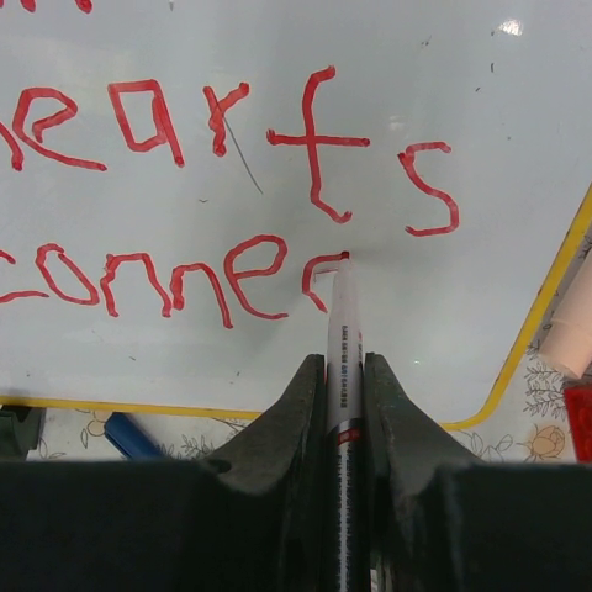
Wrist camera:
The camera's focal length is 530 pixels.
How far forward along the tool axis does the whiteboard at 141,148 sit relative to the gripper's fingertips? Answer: 2.4in
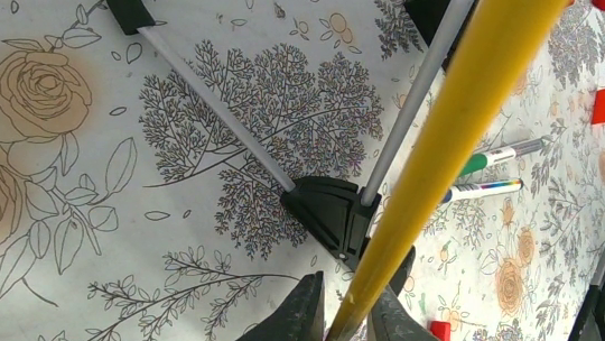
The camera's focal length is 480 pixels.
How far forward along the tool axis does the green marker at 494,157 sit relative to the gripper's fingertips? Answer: 6.6in
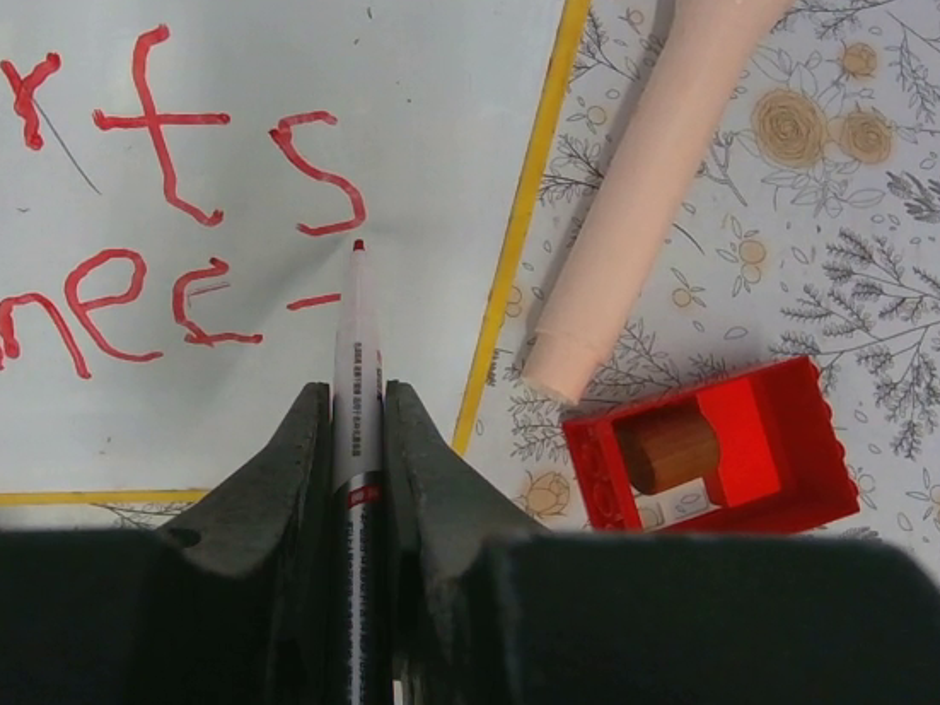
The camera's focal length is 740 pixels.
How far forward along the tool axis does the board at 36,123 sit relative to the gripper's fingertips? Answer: 2.4in
